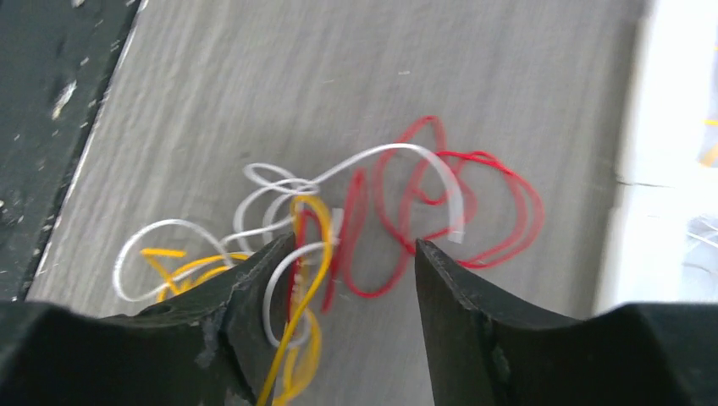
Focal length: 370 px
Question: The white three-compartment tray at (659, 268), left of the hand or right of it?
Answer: right

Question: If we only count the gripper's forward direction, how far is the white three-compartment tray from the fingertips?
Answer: 1.0cm

